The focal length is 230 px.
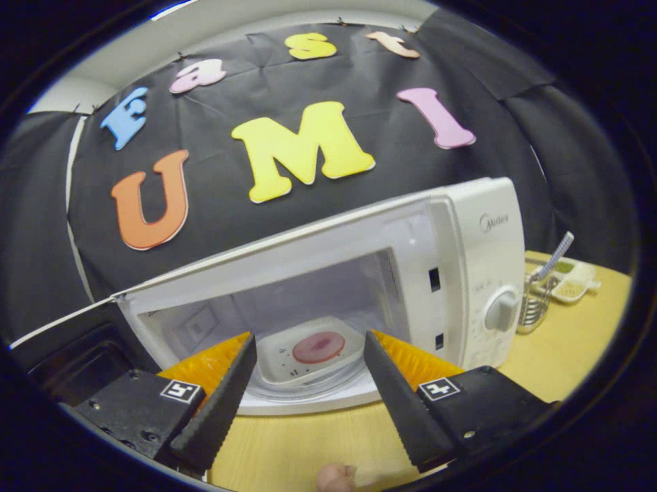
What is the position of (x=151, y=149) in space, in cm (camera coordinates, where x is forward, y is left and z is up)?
(46.2, 53.6, 35.5)

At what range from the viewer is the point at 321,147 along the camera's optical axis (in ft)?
1.78

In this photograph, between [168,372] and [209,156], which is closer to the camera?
[168,372]

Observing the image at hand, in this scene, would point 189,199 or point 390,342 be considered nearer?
point 390,342

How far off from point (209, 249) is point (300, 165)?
345 millimetres

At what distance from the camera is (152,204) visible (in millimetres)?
473

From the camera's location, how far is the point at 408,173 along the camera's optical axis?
56.9 centimetres

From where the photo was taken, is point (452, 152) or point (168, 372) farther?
point (452, 152)

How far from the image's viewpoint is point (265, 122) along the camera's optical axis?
0.52 m

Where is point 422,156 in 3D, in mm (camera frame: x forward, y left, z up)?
(567, -286, 299)

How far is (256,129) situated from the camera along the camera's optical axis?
51.3cm

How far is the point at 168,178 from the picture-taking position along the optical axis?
479 millimetres

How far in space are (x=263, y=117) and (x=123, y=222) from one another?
1.815 ft

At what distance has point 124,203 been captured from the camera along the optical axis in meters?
0.45

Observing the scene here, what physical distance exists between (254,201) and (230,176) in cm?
10.3

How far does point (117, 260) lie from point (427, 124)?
1.09 meters

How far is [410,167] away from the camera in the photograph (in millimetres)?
567
